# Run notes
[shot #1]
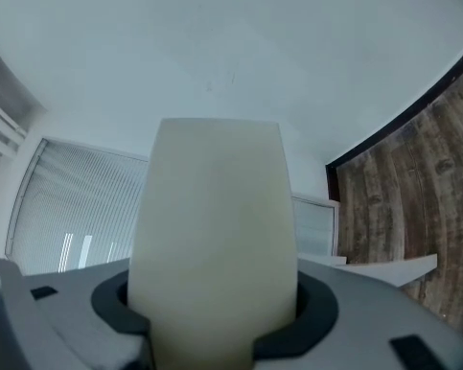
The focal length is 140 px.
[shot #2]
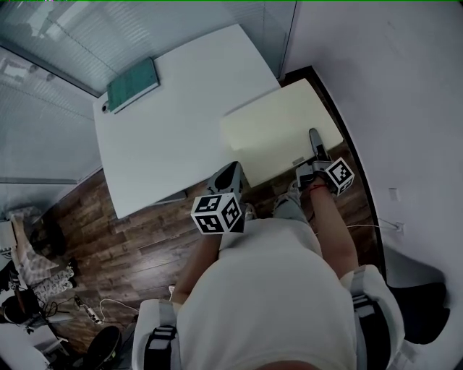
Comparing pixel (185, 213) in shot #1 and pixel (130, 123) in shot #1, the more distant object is pixel (130, 123) in shot #1.
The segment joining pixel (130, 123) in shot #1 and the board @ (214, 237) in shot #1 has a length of 872 millimeters.
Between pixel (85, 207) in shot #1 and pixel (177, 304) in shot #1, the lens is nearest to pixel (177, 304) in shot #1.
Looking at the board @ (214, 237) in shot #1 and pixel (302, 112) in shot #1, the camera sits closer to the board @ (214, 237) in shot #1.
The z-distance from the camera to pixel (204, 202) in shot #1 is 76 millimeters.
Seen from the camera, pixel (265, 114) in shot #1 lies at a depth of 651 millimeters.
